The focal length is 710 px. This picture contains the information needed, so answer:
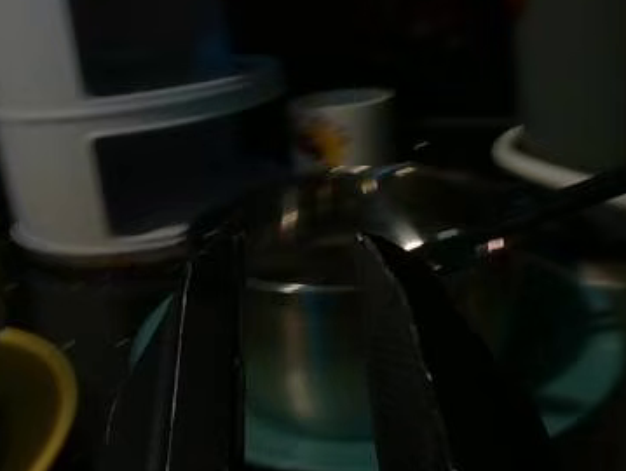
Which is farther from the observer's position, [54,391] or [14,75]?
[14,75]

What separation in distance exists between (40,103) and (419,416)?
1.446ft

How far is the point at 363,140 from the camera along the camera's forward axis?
21.32 inches

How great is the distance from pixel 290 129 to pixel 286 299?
32.3 centimetres

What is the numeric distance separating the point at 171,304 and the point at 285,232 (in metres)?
0.263

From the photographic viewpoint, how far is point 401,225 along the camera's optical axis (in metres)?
0.348

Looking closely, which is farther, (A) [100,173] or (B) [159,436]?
(A) [100,173]

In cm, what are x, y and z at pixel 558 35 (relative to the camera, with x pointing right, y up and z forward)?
(14.5, 11.9, 42.2)

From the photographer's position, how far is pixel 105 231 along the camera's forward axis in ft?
1.575

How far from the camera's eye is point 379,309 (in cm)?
9.6

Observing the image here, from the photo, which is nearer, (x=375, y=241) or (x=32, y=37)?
(x=375, y=241)

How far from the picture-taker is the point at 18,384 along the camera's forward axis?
30.0 centimetres

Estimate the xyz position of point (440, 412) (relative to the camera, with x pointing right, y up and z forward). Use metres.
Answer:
(0.012, -0.017, 0.073)

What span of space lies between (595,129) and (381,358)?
1.232 ft

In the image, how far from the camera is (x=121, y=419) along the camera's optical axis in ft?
0.240

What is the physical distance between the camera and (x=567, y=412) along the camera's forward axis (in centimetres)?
26.5

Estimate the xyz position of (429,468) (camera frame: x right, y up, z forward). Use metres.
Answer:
(0.011, -0.022, 0.071)

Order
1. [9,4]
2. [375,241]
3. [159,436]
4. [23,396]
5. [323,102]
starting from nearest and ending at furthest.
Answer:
[159,436], [375,241], [23,396], [9,4], [323,102]

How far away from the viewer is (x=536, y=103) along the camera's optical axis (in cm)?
45.1

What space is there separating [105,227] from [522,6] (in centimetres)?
31.0

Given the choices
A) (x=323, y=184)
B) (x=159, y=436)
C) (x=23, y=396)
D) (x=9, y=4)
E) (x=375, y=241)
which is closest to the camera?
(x=159, y=436)

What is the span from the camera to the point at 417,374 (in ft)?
0.262

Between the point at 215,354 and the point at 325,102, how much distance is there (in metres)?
0.494
